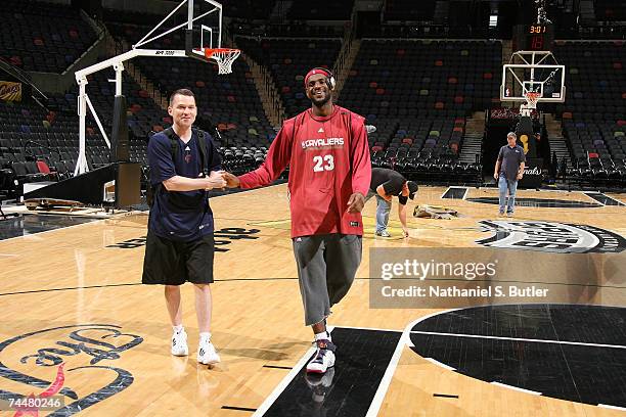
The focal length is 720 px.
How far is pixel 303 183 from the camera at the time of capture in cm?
447

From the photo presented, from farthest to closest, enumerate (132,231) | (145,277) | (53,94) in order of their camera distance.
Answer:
(53,94), (132,231), (145,277)

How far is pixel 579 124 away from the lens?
27.5 m

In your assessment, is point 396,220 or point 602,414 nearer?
point 602,414

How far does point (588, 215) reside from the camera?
49.0 feet

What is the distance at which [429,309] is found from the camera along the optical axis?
250 inches

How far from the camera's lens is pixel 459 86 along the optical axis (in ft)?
101

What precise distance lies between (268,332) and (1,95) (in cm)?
2084

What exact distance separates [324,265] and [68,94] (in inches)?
906

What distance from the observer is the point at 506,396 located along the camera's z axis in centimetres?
412

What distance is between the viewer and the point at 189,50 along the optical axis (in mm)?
13555

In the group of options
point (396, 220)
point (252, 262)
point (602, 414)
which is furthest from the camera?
point (396, 220)

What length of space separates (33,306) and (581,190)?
19.9 m

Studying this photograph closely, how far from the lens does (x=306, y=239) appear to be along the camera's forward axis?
14.6 feet

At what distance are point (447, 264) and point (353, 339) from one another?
3.52 metres

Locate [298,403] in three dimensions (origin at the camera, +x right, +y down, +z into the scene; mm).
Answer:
(-81, 1066, 3934)

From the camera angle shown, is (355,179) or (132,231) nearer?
(355,179)

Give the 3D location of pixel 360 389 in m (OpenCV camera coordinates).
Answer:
(0.28, 1.06, 4.19)

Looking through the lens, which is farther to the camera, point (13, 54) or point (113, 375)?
point (13, 54)

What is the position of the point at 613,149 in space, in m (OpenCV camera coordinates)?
(10.39, -2.04, 24.88)

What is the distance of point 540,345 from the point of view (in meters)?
5.18

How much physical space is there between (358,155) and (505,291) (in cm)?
331

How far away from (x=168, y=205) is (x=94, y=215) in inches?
348
